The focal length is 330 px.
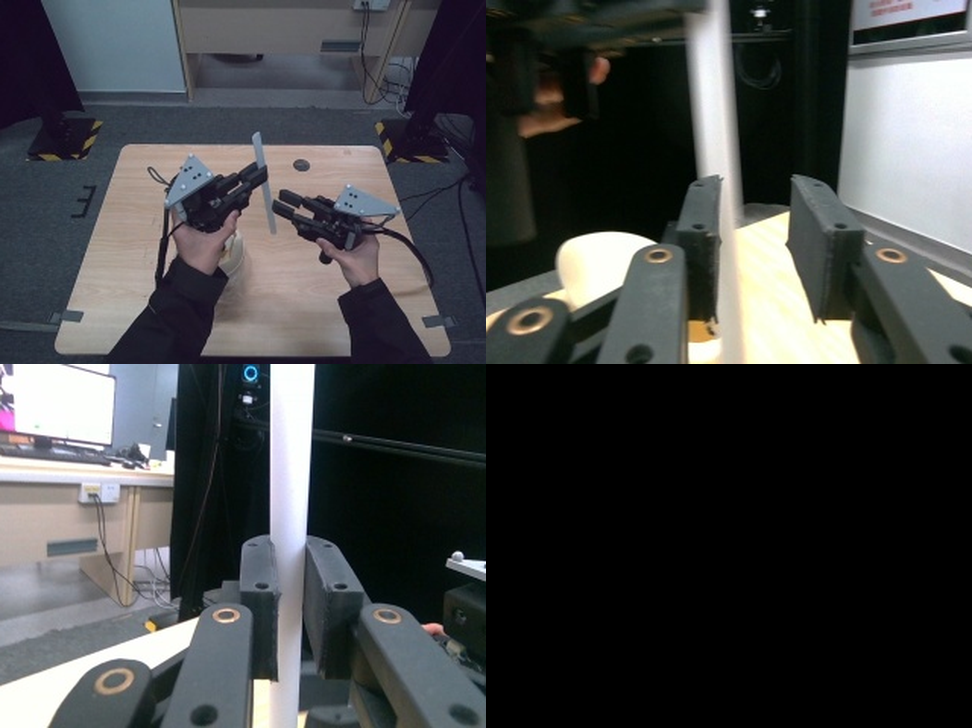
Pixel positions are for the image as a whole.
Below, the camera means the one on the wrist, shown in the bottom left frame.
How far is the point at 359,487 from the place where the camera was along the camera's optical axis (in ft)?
3.748

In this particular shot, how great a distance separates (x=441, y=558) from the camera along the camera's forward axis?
0.984m

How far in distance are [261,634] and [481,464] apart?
1.058m

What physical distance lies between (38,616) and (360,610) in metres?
1.807

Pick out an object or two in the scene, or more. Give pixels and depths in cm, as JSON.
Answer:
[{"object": "strip", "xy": [290, 455], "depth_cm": 9.9}]

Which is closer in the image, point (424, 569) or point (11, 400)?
point (424, 569)

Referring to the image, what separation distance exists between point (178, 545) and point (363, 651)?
5.188 feet

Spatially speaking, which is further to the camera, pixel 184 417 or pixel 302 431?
pixel 184 417

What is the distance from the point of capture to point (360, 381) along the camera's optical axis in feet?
3.611

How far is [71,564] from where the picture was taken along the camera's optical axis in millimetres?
2123

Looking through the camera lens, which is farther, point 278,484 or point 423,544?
point 423,544

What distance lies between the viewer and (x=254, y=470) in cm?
152.0

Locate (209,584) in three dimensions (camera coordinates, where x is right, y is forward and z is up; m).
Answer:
(-0.176, 1.735, -0.203)

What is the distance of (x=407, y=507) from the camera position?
1.034 m

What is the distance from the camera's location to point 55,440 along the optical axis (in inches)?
64.68

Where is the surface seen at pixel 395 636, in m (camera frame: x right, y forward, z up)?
(0.031, 0.065, -0.018)

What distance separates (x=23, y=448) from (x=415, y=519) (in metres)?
1.680

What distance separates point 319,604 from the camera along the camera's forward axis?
0.087 metres
